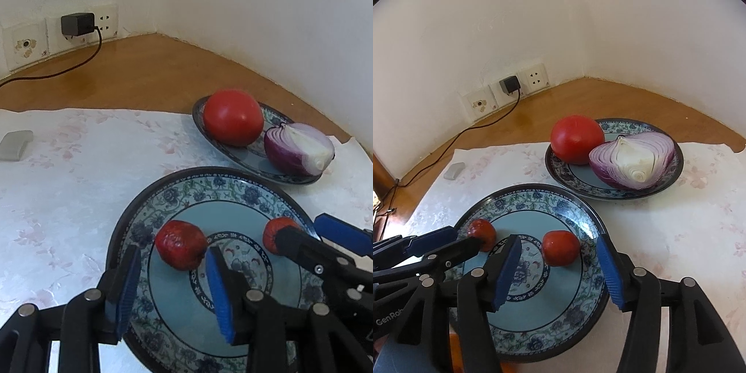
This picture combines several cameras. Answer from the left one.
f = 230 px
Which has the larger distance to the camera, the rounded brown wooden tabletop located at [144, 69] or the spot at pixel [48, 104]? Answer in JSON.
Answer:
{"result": "rounded brown wooden tabletop located at [144, 69]"}
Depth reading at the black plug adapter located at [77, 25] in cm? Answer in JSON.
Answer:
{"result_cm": 28}
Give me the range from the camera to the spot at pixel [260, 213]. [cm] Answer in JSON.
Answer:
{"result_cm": 19}
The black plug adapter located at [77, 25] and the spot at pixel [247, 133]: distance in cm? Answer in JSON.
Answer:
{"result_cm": 34}
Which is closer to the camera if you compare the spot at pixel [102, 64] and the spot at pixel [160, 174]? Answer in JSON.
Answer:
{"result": "spot at pixel [160, 174]"}
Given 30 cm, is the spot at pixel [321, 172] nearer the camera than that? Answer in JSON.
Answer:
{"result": true}
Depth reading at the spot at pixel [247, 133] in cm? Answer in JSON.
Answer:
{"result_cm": 22}
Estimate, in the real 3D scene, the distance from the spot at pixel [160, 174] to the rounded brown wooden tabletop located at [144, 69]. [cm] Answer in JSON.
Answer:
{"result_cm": 25}
